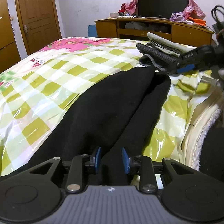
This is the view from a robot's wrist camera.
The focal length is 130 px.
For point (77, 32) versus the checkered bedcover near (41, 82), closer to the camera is the checkered bedcover near (41, 82).
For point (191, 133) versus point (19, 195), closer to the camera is point (19, 195).
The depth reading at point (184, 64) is 23 cm.
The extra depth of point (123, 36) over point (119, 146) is 107 cm.
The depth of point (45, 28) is 213 cm.
